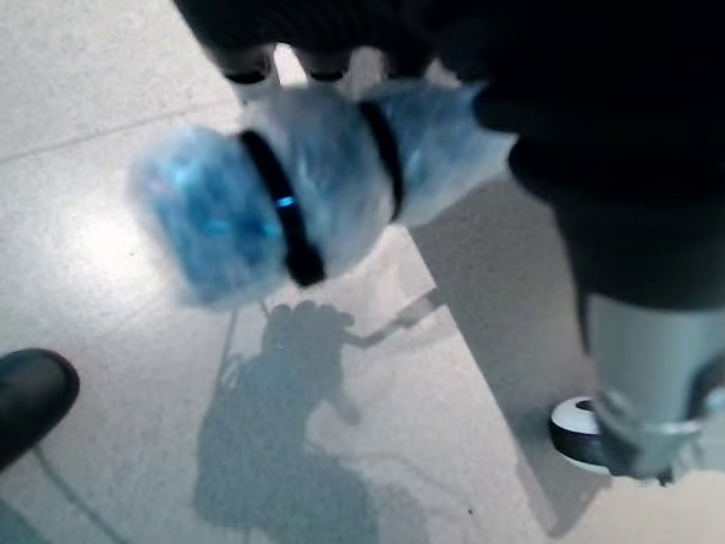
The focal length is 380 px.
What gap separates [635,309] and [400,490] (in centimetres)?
38.2

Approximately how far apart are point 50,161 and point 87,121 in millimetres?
54

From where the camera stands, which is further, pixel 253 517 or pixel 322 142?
pixel 253 517

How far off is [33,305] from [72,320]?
1.29 inches

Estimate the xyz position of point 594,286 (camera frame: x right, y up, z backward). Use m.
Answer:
(0.072, -0.005, -0.117)

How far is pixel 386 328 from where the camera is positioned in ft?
1.500

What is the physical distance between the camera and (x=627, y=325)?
12.1cm

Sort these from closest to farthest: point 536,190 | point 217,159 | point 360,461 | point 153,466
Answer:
1. point 536,190
2. point 217,159
3. point 153,466
4. point 360,461

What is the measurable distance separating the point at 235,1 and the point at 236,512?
1.331ft

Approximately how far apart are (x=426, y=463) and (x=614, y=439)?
0.951ft

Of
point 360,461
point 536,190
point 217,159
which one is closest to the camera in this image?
point 536,190

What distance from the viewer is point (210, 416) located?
370 millimetres

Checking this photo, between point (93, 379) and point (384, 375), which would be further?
point (384, 375)

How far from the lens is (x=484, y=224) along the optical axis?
0.548 m

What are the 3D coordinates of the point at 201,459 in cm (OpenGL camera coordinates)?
(-15.1, -17.6, -35.8)

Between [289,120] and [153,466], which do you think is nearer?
[289,120]

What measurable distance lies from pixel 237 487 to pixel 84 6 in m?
0.520

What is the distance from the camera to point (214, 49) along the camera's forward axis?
3.68 inches

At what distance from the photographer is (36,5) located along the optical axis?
0.414m

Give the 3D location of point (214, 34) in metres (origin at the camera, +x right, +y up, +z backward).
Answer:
(-0.031, 0.050, -0.087)

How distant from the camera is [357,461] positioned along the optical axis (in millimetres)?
407

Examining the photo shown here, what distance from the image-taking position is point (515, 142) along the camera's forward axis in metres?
0.089

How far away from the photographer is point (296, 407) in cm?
39.9
